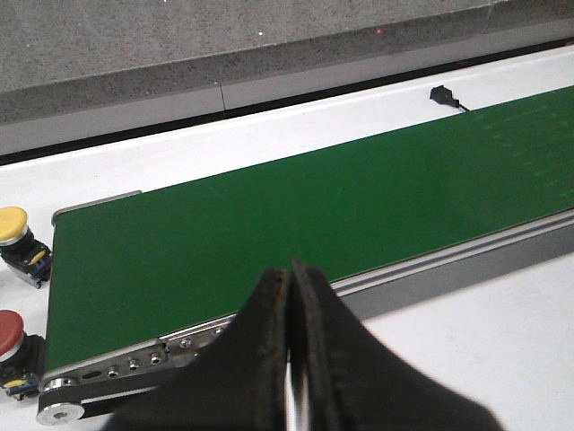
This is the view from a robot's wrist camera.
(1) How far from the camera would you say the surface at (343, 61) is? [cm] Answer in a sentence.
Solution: From the viewpoint of this photo, the surface at (343, 61) is 58.5 centimeters away.
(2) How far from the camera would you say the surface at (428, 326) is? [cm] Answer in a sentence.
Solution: From the viewpoint of this photo, the surface at (428, 326) is 37.2 centimeters away.
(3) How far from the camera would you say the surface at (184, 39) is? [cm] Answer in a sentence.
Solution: From the viewpoint of this photo, the surface at (184, 39) is 55.2 centimeters away.
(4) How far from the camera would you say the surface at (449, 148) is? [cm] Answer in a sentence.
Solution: From the viewpoint of this photo, the surface at (449, 148) is 42.3 centimeters away.
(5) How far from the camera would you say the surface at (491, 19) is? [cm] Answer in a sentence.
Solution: From the viewpoint of this photo, the surface at (491, 19) is 60.2 centimeters away.
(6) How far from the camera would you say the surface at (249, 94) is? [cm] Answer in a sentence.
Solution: From the viewpoint of this photo, the surface at (249, 94) is 58.4 centimeters away.
